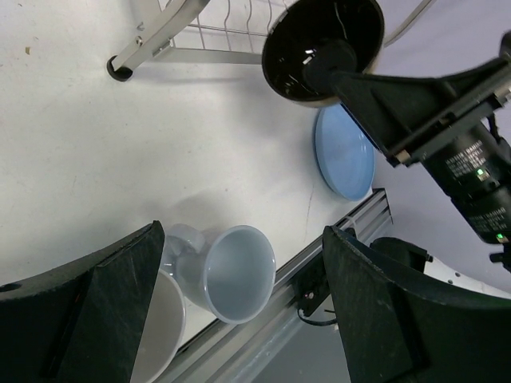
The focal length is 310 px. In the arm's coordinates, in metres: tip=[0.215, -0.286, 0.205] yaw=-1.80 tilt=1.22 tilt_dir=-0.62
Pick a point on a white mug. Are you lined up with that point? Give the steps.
White mug: pixel (226, 275)
Where the gripper would land if lowered vertically: (94, 236)
Gap right in the image ≈ 0.122 m
Gap up in the image ≈ -0.037 m
Image right, in the arm's axes = (cos(yaw), sin(yaw)) = (cos(-1.80), sin(-1.80)) = (-0.227, -0.974)
Image up, in the arm's axes = (-sin(yaw), cos(yaw)) = (0.974, -0.227)
Move = gap right × image right + gap up × image up = 0.122 × (-0.227, -0.974) + (-0.037) × (0.974, -0.227) = (-0.064, -0.110) m
Goal = tip + move = (0.215, -0.286) + (-0.064, -0.110) = (0.151, -0.396) m
Distance to move = √((-0.064)² + (-0.110)²) = 0.127 m
Lined up (within 0.02 m)? 0.127 ≥ 0.02, so no
